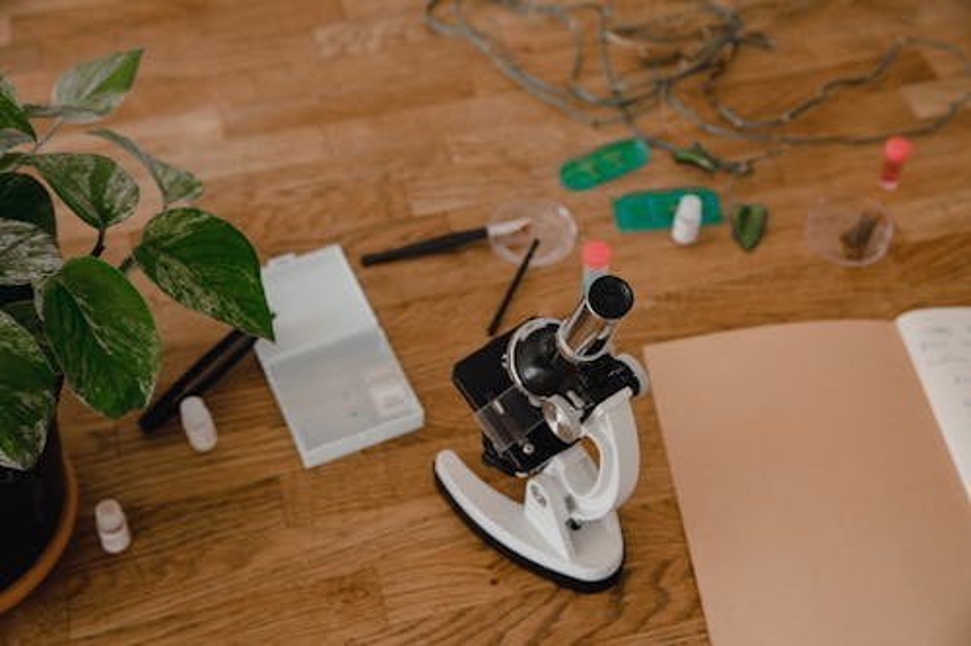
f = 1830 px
Distance between the microscope near <548, 435> and the green plastic piece near <661, 208> please
Give it in feet. Answer in JSON.
Answer:
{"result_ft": 1.0}
is the microscope near <548, 435> nearer to camera compared to the surface at <781, 14>
Answer in JSON.
Answer:
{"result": true}
Which object, the black eyepiece tube near <595, 321> or the green plastic piece near <661, 208>, has more distance to the camera? Answer in JSON.
Answer:
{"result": "green plastic piece"}
How far apart are the black eyepiece tube near <595, 321> and the surface at <781, 14> in real space, point to point in feet? Answer in JSON.
Answer:
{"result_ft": 1.9}
Verify: the surface at <569, 253> has smaller depth from the camera than the surface at <148, 354>. Answer in JSON.
Answer:
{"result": false}
Tell me the distance from the camera to the surface at <461, 433>. Give it in feet. Answer in JSON.
Answer:
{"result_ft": 4.0}
